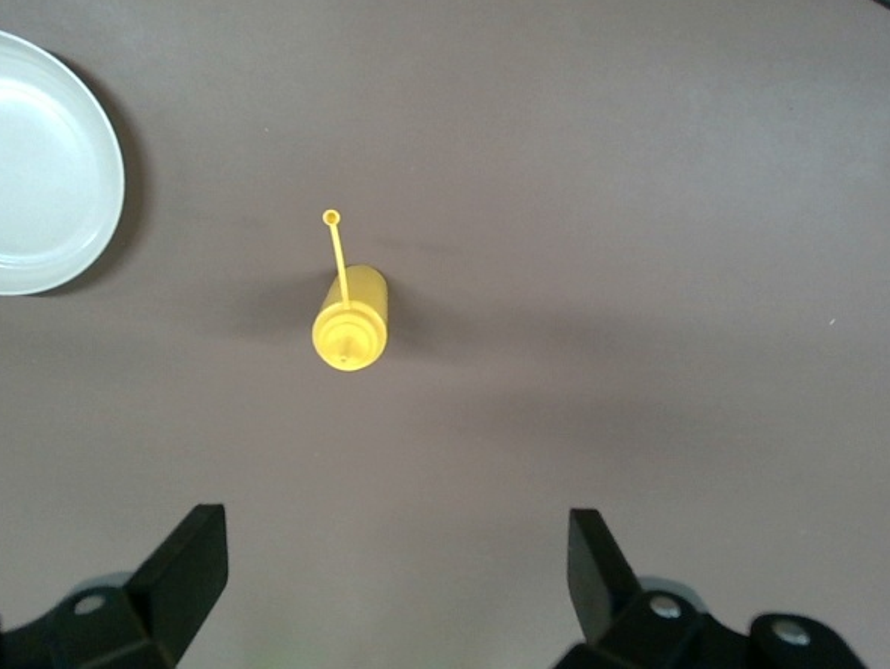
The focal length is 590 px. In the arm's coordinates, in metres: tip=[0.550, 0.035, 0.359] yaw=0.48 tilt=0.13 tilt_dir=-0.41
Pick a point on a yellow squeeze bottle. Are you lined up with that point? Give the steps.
Yellow squeeze bottle: at (352, 320)
Where the gripper would land: (391, 290)
Gap right in the picture ~ -0.026 m
Gap up in the picture ~ 0.009 m (as if seen from straight overhead; perspective puts the point's pixel below the landing spot)
Picture right, in the arm's axes = (cos(yaw), sin(yaw)) = (cos(0.48), sin(0.48)) = (0.887, 0.462)
Picture up, in the arm's axes = (-sin(yaw), cos(yaw)) = (-0.462, 0.887)
Move = gap right * picture right + gap up * picture up = -0.026 * (0.887, 0.462) + 0.009 * (-0.462, 0.887) = (-0.027, -0.004) m
Target = tip + move = (0.550, 0.035) + (-0.027, -0.004) = (0.523, 0.031) m
Distance to move = sqrt((-0.027)**2 + (-0.004)**2) = 0.027 m
Lined up (within 0.02 m)? 0.027 >= 0.02, so no
